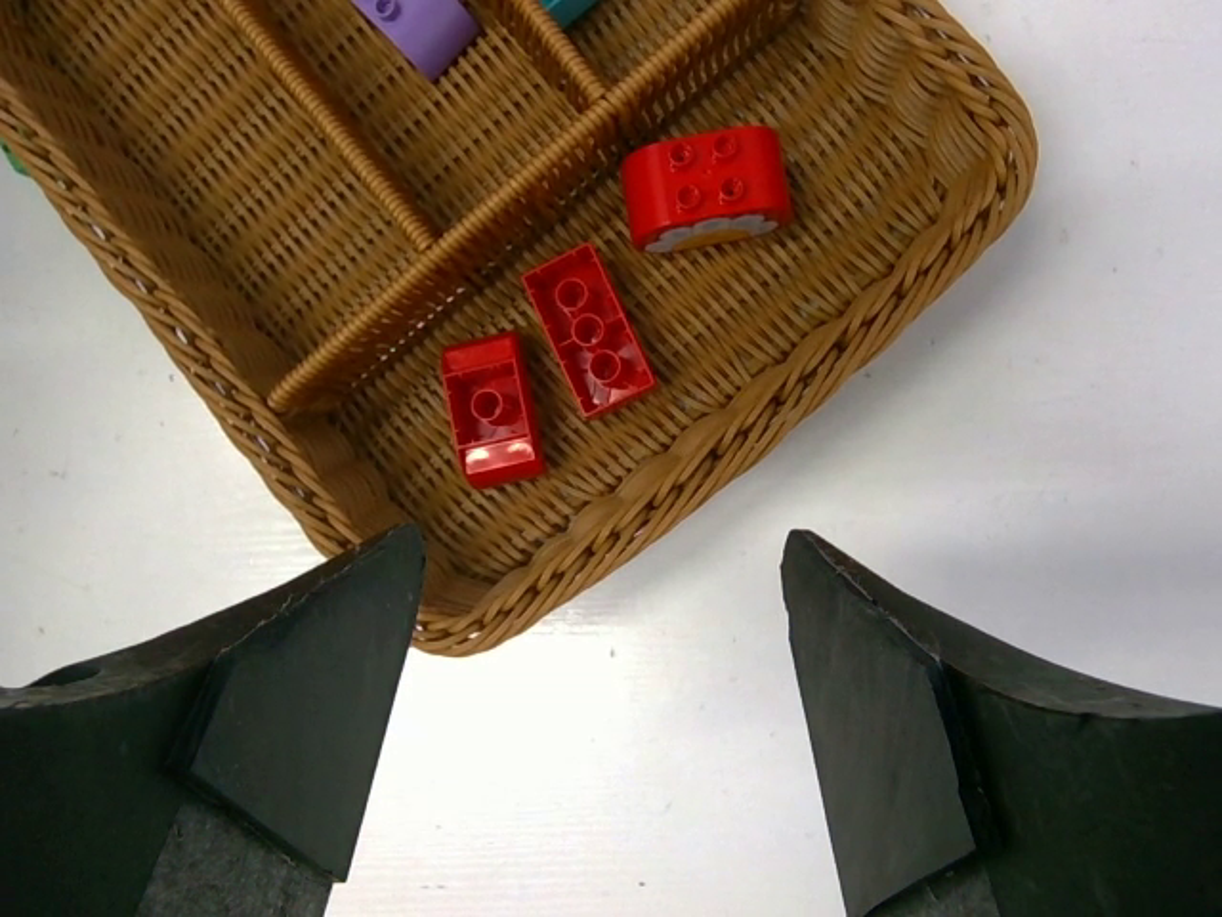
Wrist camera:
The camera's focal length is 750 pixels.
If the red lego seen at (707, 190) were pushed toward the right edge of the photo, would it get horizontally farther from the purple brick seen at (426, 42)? yes
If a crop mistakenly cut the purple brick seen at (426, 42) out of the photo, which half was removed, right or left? left
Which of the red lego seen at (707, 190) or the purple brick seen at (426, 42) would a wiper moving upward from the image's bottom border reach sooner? the red lego
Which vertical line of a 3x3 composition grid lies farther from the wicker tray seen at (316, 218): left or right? right
